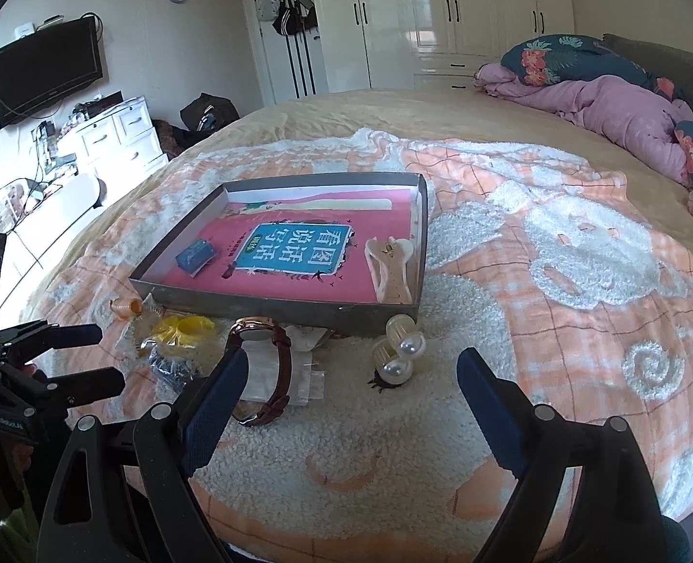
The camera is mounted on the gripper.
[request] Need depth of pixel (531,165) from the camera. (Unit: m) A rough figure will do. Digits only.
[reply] 0.39
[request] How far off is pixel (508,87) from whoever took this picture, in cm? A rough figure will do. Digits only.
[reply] 105
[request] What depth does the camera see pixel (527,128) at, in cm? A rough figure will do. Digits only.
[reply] 67
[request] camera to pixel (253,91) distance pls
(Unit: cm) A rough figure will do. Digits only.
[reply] 279
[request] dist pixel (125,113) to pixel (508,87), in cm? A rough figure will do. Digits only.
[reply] 202
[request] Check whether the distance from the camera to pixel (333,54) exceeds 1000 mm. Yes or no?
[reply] Yes.
